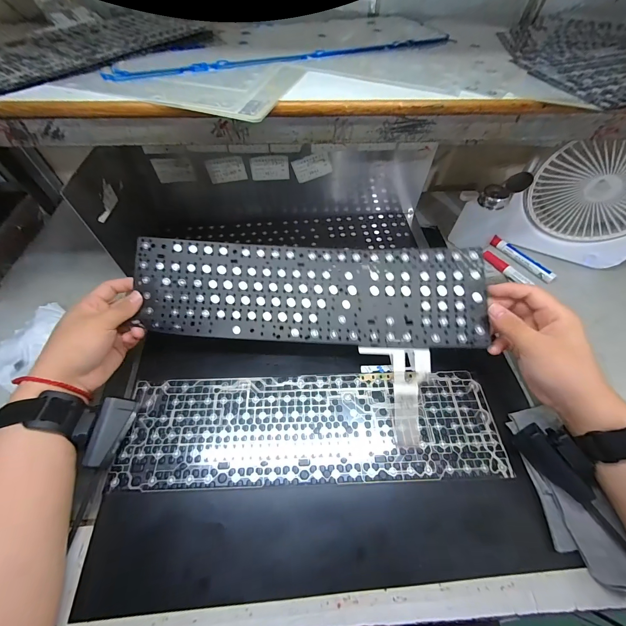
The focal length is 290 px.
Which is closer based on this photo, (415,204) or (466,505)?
(466,505)

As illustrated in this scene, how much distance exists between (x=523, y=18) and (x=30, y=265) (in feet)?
2.793

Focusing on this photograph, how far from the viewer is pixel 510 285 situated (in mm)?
323

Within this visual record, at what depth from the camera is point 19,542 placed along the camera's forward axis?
0.242 meters

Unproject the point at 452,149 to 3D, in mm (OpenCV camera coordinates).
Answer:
(283, -332, 596)

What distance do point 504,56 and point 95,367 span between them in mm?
560

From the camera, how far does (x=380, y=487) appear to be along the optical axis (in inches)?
11.90

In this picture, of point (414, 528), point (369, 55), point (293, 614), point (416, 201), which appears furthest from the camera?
point (416, 201)

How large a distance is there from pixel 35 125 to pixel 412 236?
0.502 m

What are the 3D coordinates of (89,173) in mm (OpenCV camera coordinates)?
(-267, -166, 350)

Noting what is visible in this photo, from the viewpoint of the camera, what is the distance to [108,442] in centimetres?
30.2

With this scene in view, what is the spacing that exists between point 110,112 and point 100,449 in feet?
1.034

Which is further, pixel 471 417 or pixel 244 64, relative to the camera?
pixel 471 417

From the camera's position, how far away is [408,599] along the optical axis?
10.08 inches

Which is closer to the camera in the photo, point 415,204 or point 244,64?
point 244,64

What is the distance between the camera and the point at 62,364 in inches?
11.84

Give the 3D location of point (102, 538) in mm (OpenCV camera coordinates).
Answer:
(-202, 216, 281)

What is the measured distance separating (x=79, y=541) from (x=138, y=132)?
38.5cm

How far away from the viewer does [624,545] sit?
27.4 cm

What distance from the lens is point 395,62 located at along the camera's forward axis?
1.005 feet

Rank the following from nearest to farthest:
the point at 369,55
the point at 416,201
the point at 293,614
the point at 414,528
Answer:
the point at 293,614
the point at 414,528
the point at 369,55
the point at 416,201

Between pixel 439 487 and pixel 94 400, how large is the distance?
385 mm

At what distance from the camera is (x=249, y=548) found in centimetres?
27.4
